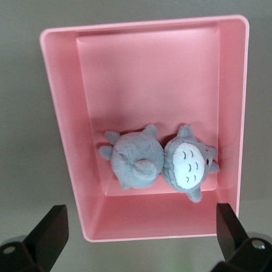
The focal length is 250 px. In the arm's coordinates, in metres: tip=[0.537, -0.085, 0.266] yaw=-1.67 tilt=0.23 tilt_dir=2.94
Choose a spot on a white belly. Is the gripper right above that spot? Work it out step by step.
White belly: pixel (188, 162)
Where the gripper would land: (153, 97)
Gap right in the image ≈ 0.052 m
Gap up in the image ≈ -0.083 m
Image right, in the arm's axes = (cos(yaw), sin(yaw)) = (cos(-1.67), sin(-1.67)) = (-0.099, -0.995)
Image up, in the arm's axes = (-sin(yaw), cos(yaw)) = (0.995, -0.099)
Move = gap right × image right + gap up × image up = 0.052 × (-0.099, -0.995) + (-0.083) × (0.995, -0.099) = (-0.088, -0.044) m
New position = tip + move = (0.537, -0.085) + (-0.088, -0.044) = (0.449, -0.129) m
Distance to move = √((-0.088)² + (-0.044)²) = 0.098 m
Lined up (within 0.02 m)? 0.098 ≥ 0.02, so no
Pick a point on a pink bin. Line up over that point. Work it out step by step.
Pink bin: pixel (144, 70)
Where the gripper would land: (153, 97)
Gap right in the image ≈ -0.014 m
Gap up in the image ≈ 0.046 m
Image right, in the arm's axes = (cos(yaw), sin(yaw)) = (cos(-1.67), sin(-1.67)) = (-0.099, -0.995)
Image up, in the arm's axes = (-sin(yaw), cos(yaw)) = (0.995, -0.099)
Move = gap right × image right + gap up × image up = -0.014 × (-0.099, -0.995) + 0.046 × (0.995, -0.099) = (0.047, 0.009) m
New position = tip + move = (0.537, -0.085) + (0.047, 0.009) = (0.584, -0.076) m
Distance to move = √(0.047² + 0.009²) = 0.048 m
Already lined up (within 0.02 m)? 0.048 ≥ 0.02, so no
